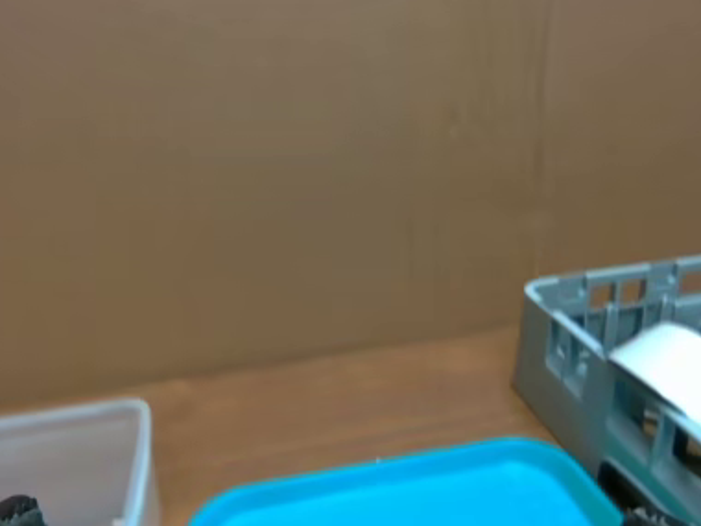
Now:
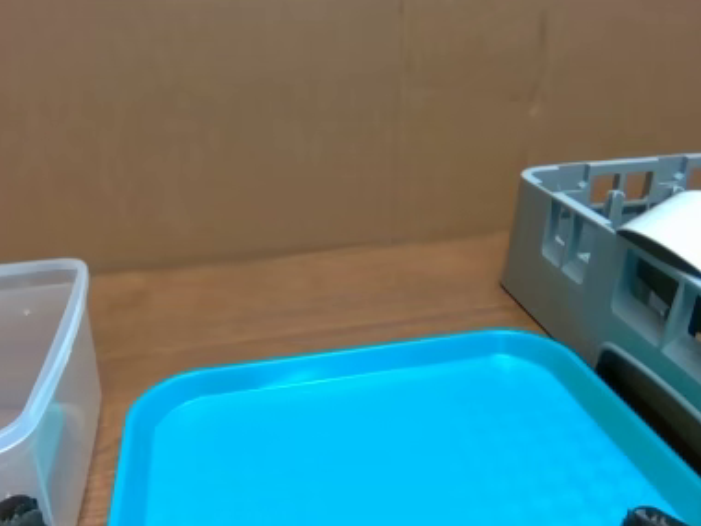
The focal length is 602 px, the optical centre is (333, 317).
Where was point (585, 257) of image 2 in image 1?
[583, 372]
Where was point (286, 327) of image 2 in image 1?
[319, 436]
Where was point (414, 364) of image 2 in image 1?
[434, 474]
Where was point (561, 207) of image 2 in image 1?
[560, 325]
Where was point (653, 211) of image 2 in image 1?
[637, 343]
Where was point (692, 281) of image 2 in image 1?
[670, 414]
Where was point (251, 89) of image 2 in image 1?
[280, 218]
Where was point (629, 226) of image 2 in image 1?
[617, 355]
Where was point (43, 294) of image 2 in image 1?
[112, 430]
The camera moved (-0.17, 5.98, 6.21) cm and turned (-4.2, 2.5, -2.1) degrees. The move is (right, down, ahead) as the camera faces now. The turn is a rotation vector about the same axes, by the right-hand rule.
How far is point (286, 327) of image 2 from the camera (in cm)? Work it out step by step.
Same point in image 1: (319, 436)
Lens distortion: small
With the camera's turn undone = (319, 436) rotated by (4.2, -2.5, 2.1) degrees = (289, 390)
Parallax in y = 390 − 327 = 63 px
Pixels from centre = 390 − 317 = 73 px
Depth = (focal length × move down − pixels from centre × move ahead) / parallax = (602 × 5.98 − 73 × 6.21) / 63 = (3599.96 − 453.33) / 63 = 3146.63 / 63 = 49.9 cm
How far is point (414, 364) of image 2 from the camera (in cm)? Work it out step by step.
Same point in image 1: (434, 474)
Lens distortion: small
With the camera's turn undone = (434, 474) rotated by (4.2, -2.5, 2.1) degrees = (401, 430)
Parallax in y = 430 − 364 = 66 px
Pixels from centre = 430 − 317 = 113 px
Depth = (focal length × move down − pixels from centre × move ahead) / parallax = (602 × 5.98 − 113 × 6.21) / 66 = (3599.96 − 701.73) / 66 = 2898.23 / 66 = 43.9 cm
